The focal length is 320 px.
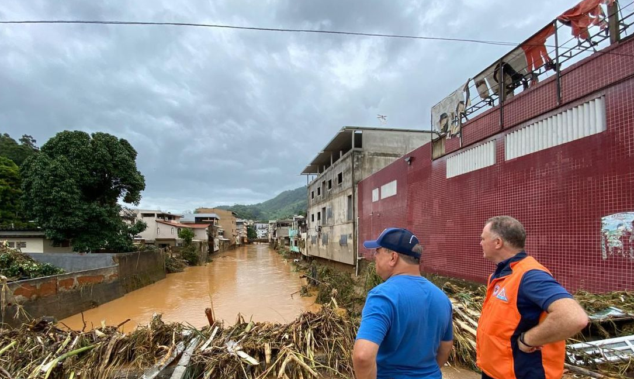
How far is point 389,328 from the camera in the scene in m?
1.55

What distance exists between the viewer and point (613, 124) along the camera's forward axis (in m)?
5.66

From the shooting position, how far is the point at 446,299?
5.89 feet

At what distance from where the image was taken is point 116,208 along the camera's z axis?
18.9 meters

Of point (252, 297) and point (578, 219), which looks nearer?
point (578, 219)

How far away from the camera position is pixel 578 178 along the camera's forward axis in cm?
623

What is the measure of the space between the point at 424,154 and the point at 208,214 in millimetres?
56009

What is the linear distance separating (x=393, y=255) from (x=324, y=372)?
2.62 metres

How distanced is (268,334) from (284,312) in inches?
441

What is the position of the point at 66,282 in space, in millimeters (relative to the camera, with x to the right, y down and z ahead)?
(-9956, 3712, 12556)

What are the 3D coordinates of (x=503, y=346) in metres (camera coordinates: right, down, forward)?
(1.09, 0.91, 1.89)

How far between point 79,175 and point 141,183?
350cm

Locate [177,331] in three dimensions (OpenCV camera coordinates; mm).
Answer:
(-1867, 1903, 4247)

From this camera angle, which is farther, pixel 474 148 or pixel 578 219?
pixel 474 148

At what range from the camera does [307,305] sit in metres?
16.1

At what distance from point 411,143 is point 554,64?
1412cm

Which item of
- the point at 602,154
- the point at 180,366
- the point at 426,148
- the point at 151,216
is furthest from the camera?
the point at 151,216

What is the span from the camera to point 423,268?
11348 millimetres

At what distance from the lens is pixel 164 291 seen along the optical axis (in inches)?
771

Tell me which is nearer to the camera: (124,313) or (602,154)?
(602,154)

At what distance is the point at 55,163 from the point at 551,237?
2118 centimetres

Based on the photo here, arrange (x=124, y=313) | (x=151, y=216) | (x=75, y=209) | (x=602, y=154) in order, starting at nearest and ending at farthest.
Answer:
1. (x=602, y=154)
2. (x=124, y=313)
3. (x=75, y=209)
4. (x=151, y=216)

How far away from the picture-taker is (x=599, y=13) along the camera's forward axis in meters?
6.25
